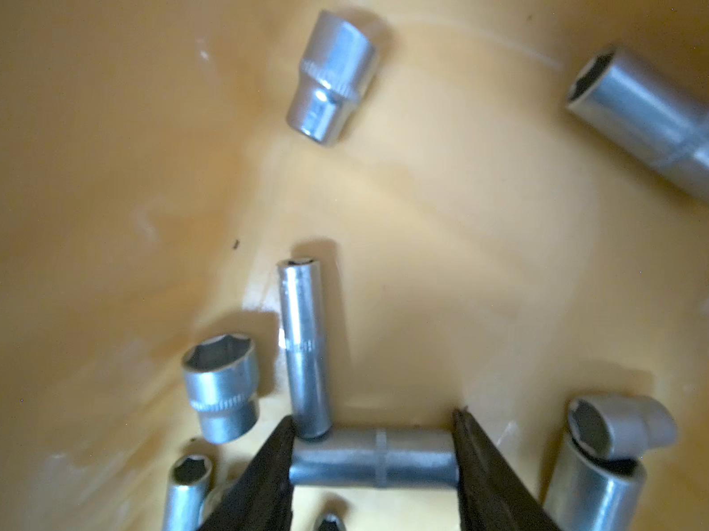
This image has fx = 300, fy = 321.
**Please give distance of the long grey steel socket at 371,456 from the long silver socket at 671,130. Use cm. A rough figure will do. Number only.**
11

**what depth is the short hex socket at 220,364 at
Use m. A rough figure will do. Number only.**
0.09

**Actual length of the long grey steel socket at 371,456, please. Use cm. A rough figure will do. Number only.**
5

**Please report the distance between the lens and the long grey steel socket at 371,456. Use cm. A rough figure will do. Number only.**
8

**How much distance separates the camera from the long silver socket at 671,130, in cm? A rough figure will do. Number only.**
7

